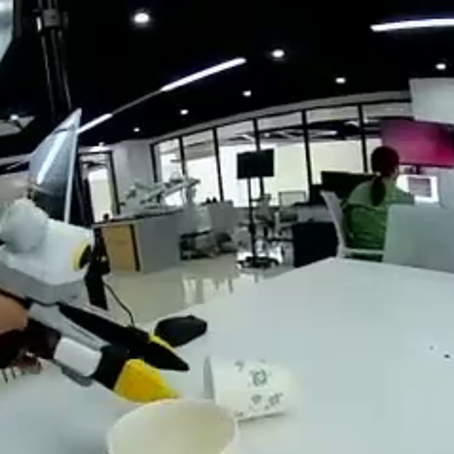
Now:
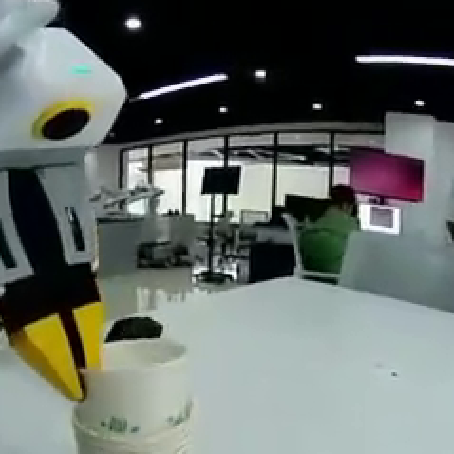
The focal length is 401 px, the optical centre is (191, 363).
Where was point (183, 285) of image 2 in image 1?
[229, 273]
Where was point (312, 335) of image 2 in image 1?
[360, 318]
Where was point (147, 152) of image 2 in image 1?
[177, 143]
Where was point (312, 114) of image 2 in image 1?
[337, 89]
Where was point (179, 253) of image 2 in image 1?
[222, 241]
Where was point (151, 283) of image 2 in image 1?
[196, 275]
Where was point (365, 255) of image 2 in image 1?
[407, 229]
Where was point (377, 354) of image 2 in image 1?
[427, 334]
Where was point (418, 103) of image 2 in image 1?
[440, 67]
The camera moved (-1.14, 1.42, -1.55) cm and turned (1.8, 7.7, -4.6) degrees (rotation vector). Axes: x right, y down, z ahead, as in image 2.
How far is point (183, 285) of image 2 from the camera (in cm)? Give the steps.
In image 1: (229, 273)
Lens distortion: small
With the camera's turn undone = (229, 273) rotated by (-1.8, -7.7, 4.6) degrees = (181, 288)
Disparity in y = 288 − 285 = 3 px, too small to triangulate
Depth ≈ 462.6 cm
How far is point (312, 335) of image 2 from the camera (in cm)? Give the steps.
In image 1: (360, 318)
Lens distortion: too large to triangulate
Depth ≈ 72.0 cm
